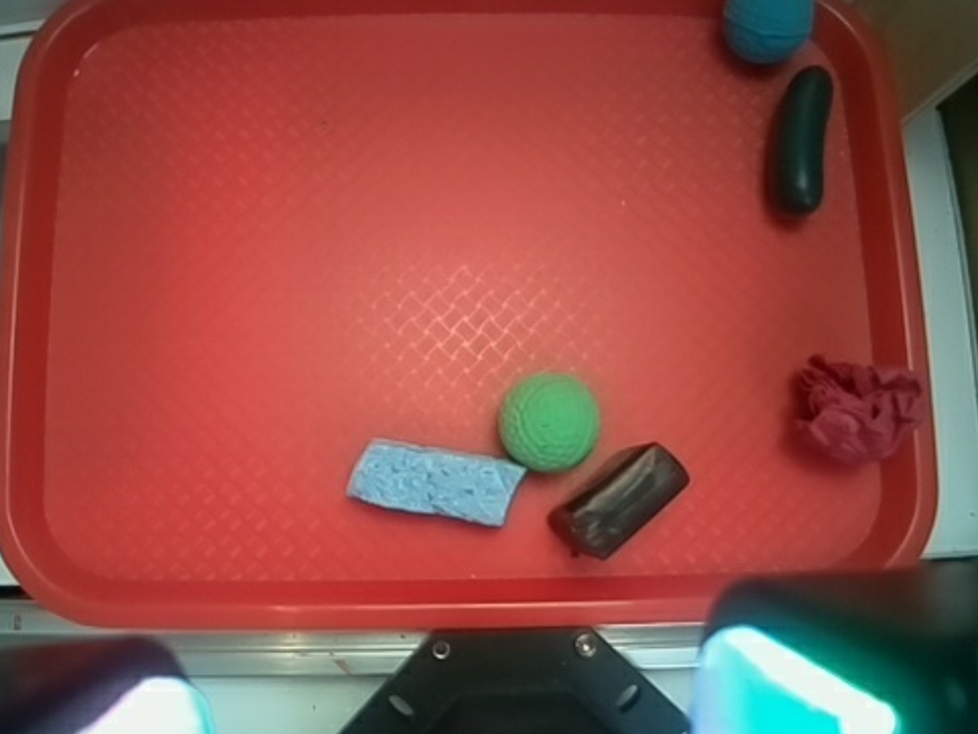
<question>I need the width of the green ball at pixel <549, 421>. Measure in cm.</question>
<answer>4.1 cm</answer>
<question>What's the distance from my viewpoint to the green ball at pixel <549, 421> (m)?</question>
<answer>0.268 m</answer>
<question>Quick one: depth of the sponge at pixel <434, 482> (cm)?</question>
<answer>27.5 cm</answer>
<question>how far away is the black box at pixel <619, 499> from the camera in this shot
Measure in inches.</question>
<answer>9.8 in</answer>
